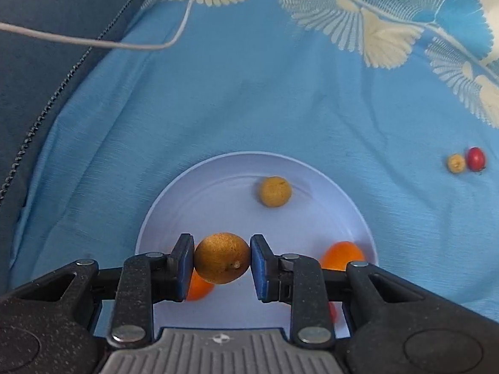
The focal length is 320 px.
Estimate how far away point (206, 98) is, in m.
0.314
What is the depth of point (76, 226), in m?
0.229
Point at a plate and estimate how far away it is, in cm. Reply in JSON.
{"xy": [335, 187], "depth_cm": 26.3}
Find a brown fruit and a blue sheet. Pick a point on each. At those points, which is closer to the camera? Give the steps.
Brown fruit: at (222, 258), depth ≈ 12.9 cm
Blue sheet: at (275, 102), depth ≈ 32.5 cm
Compare the depths: 12.9 < 32.5
Closer to the camera: brown fruit
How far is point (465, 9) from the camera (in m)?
0.393
